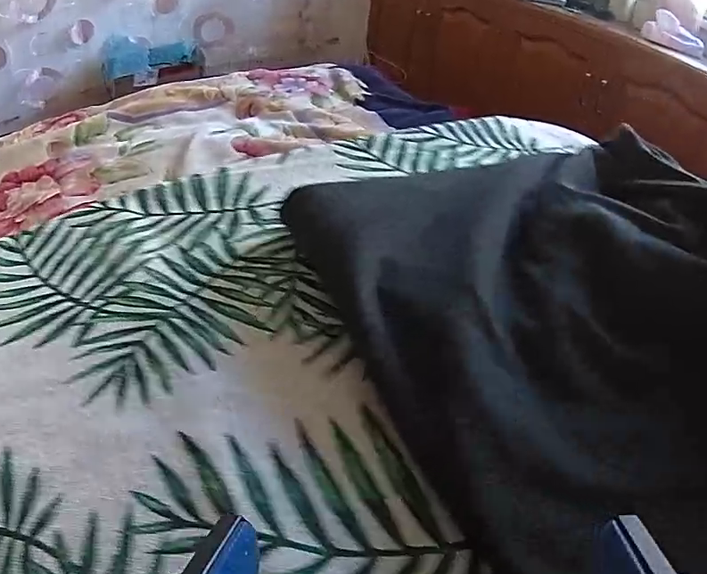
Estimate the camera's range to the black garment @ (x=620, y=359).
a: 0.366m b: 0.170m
b
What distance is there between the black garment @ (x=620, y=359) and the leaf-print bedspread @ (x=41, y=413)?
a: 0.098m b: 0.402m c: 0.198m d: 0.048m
c
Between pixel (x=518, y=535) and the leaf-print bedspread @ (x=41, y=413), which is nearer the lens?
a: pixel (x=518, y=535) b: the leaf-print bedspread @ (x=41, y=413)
a
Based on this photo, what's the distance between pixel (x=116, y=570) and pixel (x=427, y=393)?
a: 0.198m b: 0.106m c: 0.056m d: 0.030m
b
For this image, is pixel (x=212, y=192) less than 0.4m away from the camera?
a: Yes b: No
a
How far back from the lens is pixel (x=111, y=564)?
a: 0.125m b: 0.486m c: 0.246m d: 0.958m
a
